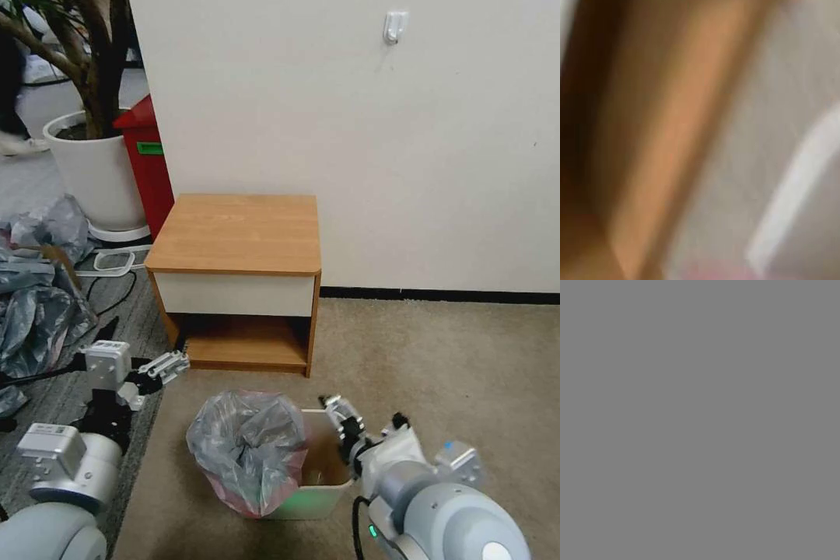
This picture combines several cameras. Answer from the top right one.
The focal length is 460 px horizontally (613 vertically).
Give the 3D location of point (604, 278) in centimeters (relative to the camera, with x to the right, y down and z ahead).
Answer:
(-14.0, 15.2, 65.6)

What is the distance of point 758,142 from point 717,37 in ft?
0.371

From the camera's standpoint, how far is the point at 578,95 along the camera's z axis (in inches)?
30.86

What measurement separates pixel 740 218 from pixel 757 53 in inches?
6.28

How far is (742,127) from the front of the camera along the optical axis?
0.616 m

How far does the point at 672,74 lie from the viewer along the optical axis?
2.018ft

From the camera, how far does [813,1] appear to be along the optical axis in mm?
552

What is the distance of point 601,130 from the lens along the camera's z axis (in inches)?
28.99

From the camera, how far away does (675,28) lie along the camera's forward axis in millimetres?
614

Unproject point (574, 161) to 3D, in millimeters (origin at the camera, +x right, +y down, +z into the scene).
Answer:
(-220, 28, 790)

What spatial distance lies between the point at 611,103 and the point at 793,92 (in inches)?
11.32

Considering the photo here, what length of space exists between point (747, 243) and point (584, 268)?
234 millimetres

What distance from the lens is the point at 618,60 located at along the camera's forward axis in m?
0.703

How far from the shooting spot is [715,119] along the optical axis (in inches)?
24.07

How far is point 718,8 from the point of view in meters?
0.559

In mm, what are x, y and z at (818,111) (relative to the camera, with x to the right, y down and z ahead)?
(131, -23, 543)

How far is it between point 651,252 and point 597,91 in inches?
8.56

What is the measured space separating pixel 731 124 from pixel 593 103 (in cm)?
24.9
